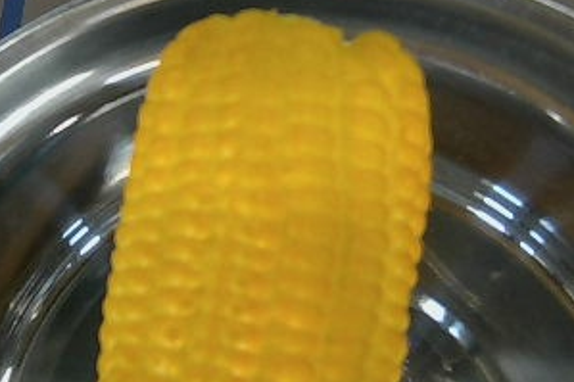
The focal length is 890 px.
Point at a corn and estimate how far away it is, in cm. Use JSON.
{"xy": [277, 204], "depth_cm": 13.4}
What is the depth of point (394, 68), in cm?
14.4
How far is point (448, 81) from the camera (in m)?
0.211
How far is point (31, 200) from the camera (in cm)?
24.7
